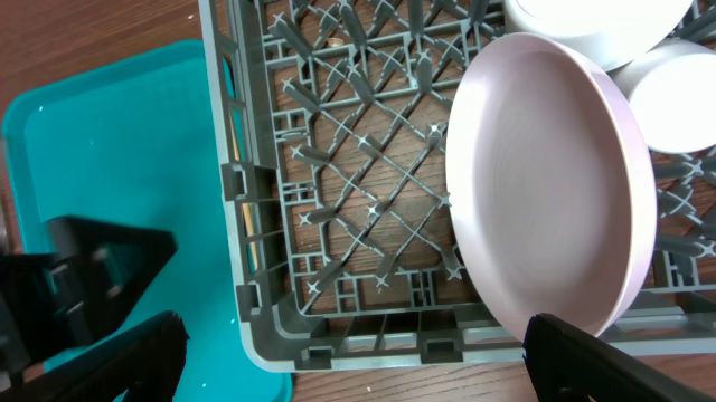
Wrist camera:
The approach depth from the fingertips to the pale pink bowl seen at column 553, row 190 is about 12.7 cm.
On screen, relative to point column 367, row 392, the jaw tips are higher.
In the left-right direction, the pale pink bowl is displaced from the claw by 11.7 cm right.
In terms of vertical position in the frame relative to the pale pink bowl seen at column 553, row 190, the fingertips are further down.
